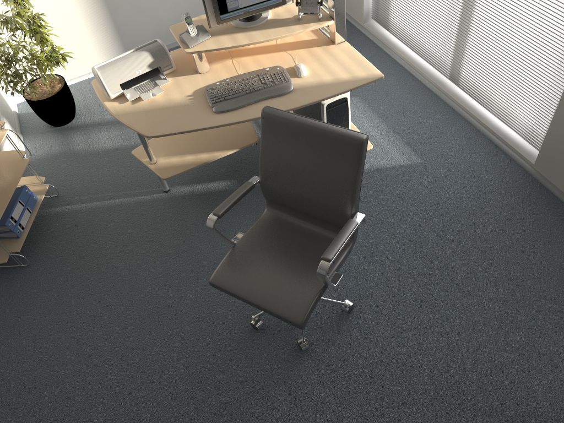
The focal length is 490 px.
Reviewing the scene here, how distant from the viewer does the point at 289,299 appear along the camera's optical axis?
208 centimetres

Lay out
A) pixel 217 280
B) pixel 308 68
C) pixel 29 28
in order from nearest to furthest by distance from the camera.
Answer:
pixel 217 280, pixel 308 68, pixel 29 28

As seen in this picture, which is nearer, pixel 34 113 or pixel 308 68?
pixel 308 68

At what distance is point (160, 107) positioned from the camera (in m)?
2.72

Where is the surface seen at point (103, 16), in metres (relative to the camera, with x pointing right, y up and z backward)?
(-1.48, 1.61, -4.04)

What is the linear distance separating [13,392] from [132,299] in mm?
743

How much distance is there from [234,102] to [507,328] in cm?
183

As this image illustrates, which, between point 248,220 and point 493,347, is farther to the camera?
point 248,220

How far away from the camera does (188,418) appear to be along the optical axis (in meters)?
2.35

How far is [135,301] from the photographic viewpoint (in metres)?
2.81

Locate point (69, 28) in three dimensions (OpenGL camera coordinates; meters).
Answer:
(-1.74, 1.49, -3.99)

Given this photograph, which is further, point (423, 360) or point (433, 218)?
point (433, 218)

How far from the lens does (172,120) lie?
263 cm

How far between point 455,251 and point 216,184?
1.58m

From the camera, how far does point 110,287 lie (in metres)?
2.89

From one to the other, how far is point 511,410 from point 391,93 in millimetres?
2339

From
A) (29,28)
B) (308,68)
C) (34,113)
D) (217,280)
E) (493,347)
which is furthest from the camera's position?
(34,113)

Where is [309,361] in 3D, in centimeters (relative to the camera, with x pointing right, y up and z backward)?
(14, -76, -246)

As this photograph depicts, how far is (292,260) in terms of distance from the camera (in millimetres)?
2218

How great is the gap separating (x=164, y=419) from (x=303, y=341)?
2.53 ft

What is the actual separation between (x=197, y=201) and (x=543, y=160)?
2.17m

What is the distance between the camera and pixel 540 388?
225 centimetres

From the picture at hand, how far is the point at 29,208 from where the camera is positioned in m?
3.13
